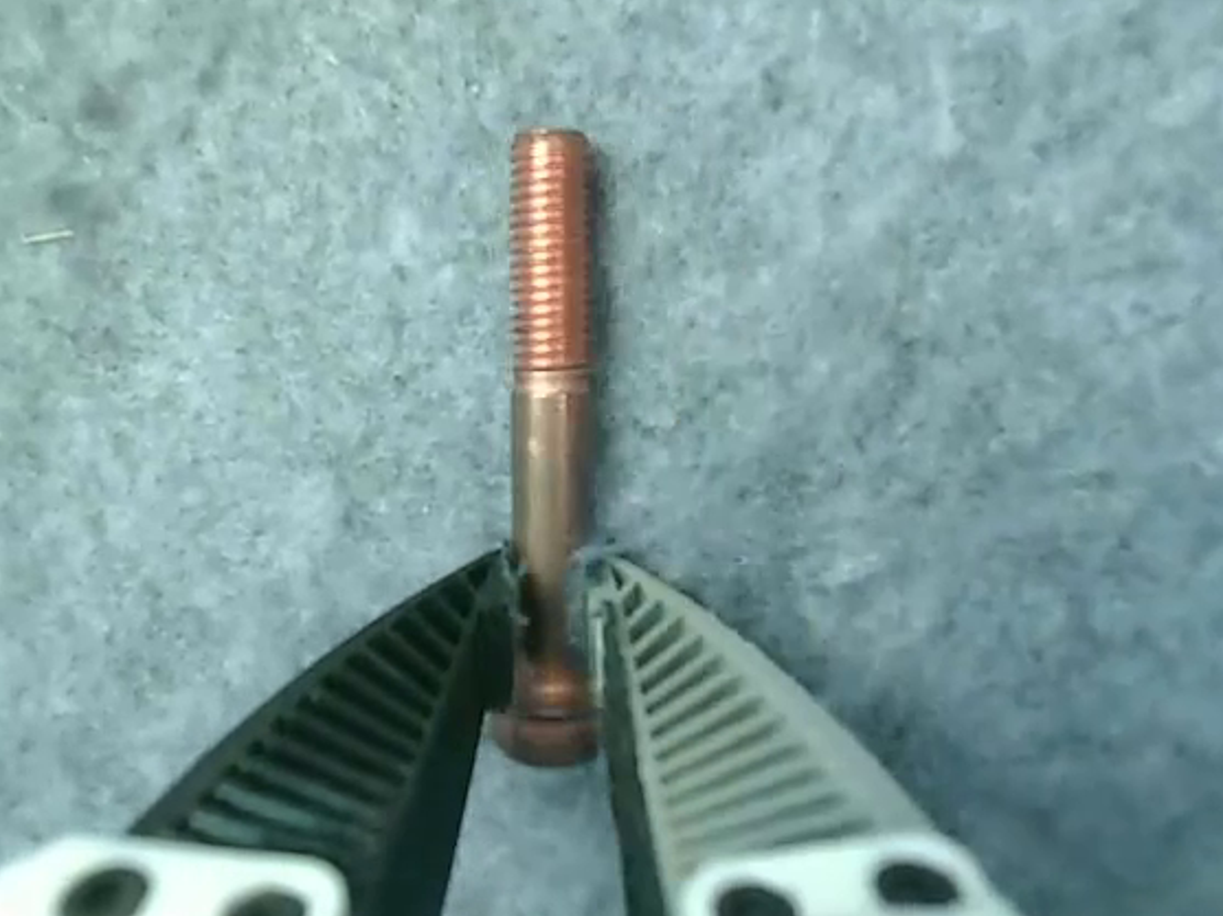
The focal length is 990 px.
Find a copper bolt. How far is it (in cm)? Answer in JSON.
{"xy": [550, 721], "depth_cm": 12.0}
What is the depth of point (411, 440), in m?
0.131
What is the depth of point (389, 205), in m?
0.125
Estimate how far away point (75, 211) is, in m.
0.134
